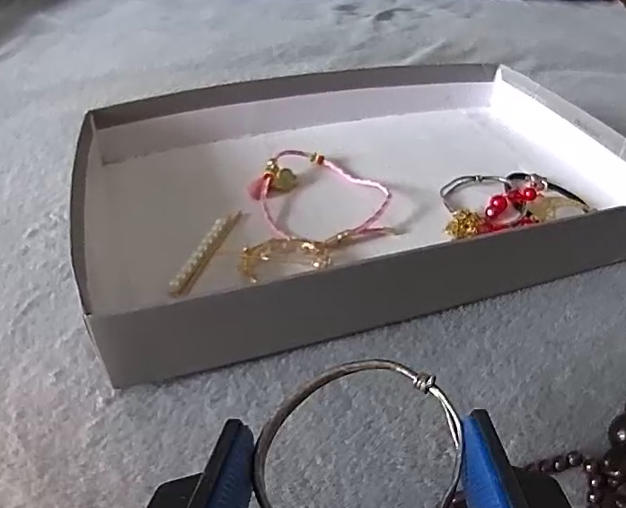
I need the depth offset of the point at <443, 5> relative to the point at <224, 304>, please. (Unit: cm)
Answer: 59.2 centimeters
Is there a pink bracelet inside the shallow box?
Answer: Yes, a pink bracelet lies inside the box.
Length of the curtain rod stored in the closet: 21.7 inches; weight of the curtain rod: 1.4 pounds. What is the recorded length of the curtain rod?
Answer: 21.7 inches
Taking depth into account, what's the distance between the open grey tray at <361, 310> and the point at <231, 502> (cm)?
Answer: 11.1 centimeters
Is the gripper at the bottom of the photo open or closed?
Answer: The gripper is open, with its two jaws spaced apart.
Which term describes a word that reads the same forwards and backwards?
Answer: A palindrome
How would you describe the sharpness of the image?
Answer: The image is somewhat soft, with fine details slightly blurred.
Depth reading at the point at <314, 336> (cm)?
Answer: 19.8 centimeters
The point at <390, 440> and the open grey tray at <361, 310>: which is further from the camera?
Answer: the open grey tray at <361, 310>
